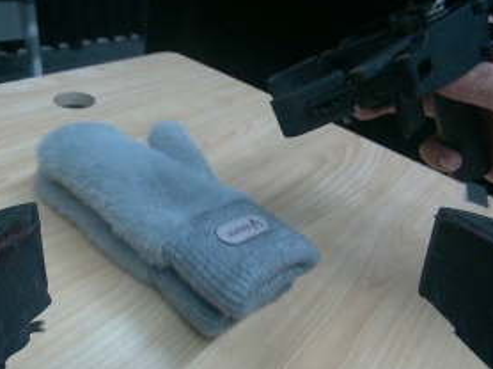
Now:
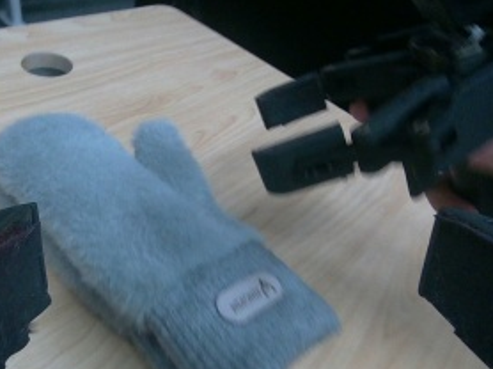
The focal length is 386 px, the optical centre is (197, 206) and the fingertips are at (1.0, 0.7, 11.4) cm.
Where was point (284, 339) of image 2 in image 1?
[270, 254]
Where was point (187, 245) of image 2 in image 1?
[193, 199]
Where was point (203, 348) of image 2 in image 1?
[207, 261]
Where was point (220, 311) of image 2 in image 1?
[219, 237]
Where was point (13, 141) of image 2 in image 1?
[57, 138]
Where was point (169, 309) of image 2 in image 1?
[181, 240]
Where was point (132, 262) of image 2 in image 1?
[151, 214]
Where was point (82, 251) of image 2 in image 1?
[113, 206]
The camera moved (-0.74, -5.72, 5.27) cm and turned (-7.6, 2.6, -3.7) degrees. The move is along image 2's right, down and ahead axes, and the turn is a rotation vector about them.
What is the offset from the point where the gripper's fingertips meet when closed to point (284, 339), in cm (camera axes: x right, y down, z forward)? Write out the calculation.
In image 1: (270, 254)
Lens distortion: small
Without the rotation = (270, 254) rotated by (7.6, -2.6, 3.7) degrees = (250, 206)
Disparity in y = 206 - 339 = -133 px
Pixels from centre = 206 - 206 = 0 px
Depth = (focal length * move down - pixels from centre * move ahead) / disparity = (386 * (-5.72) - 0 * 5.27) / (-133) = (-2207.92 - 0) / (-133) = -2207.92 / (-133) = 16.6 cm
Right of the camera = (x - centre x) * depth / focal length = (284 - 197) * 16.6 / 386 = 3.7 cm
Down from the camera = (y - centre y) * depth / focal length = (339 - 206) * 16.6 / 386 = 5.7 cm
From the fingertips = (right, down, depth) - fingertips = (3.7, 5.7, 16.6) - (1.0, 0.7, 11.4) = (2.7, 5.0, 5.2) cm
Is that point where the fingertips would close? no
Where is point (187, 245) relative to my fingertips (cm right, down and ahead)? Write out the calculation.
In image 1: (193, 199)
Lens distortion: small
Without the rotation = (193, 199) rotated by (7.6, -2.6, 3.7) degrees = (177, 147)
Disparity in y = 147 - 245 = -98 px
Pixels from centre = 147 - 206 = -59 px
Depth = (focal length * move down - pixels from centre * move ahead) / disparity = (386 * (-5.72) - (-59) * 5.27) / (-98) = (-2207.92 - (-310.93)) / (-98) = -1896.99 / (-98) = 19.4 cm
Right of the camera = (x - centre x) * depth / focal length = (187 - 197) * 19.4 / 386 = -0.5 cm
Down from the camera = (y - centre y) * depth / focal length = (245 - 206) * 19.4 / 386 = 2.0 cm
From the fingertips = (right, down, depth) - fingertips = (-0.5, 2.0, 19.4) - (1.0, 0.7, 11.4) = (-1.5, 1.3, 8.0) cm
Is that point where the fingertips would close? no
